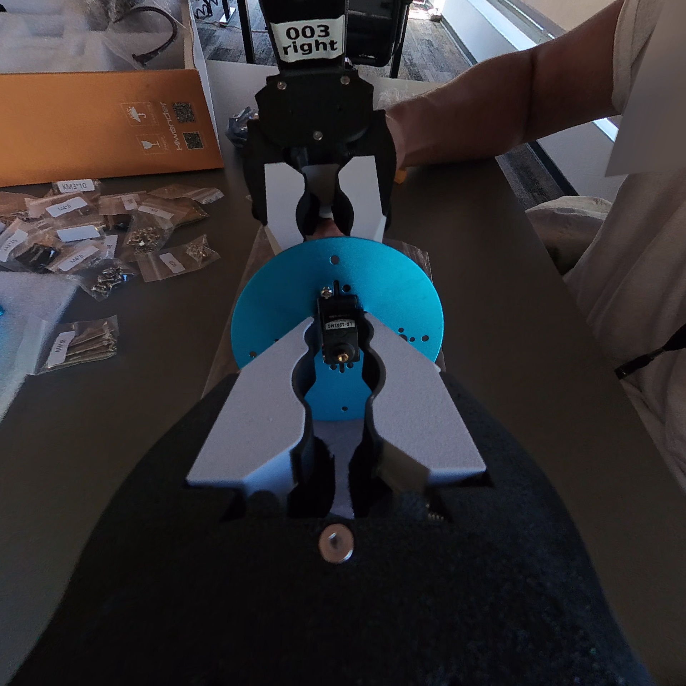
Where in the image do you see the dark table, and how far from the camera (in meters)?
(482, 259), 0.296 meters

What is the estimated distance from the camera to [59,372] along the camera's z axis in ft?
0.644

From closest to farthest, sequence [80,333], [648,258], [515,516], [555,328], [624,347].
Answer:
[515,516]
[80,333]
[555,328]
[648,258]
[624,347]

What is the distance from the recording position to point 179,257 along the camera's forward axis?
259 millimetres

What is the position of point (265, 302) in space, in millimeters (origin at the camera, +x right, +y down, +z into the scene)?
(-39, -21, 146)

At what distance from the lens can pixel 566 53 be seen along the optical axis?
317 millimetres

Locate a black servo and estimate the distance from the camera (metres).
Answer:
(338, 334), 0.141 metres

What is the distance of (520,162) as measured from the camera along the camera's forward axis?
77.37 inches

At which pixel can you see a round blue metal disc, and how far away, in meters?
[389, 289], 0.147 meters

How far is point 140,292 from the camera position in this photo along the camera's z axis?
0.777ft

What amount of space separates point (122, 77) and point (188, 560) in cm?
37.1

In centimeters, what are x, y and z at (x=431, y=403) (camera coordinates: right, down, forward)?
(2.5, 1.7, 8.3)

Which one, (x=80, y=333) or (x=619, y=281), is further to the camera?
(x=619, y=281)

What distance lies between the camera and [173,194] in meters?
0.296

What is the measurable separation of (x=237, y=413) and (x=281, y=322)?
0.079 meters

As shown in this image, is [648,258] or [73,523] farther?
[648,258]

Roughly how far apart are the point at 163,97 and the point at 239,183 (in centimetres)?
9.0

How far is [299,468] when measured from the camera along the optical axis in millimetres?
71

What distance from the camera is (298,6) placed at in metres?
0.141

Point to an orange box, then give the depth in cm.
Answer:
(93,122), 26.6 cm

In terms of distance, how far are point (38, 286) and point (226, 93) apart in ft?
1.319
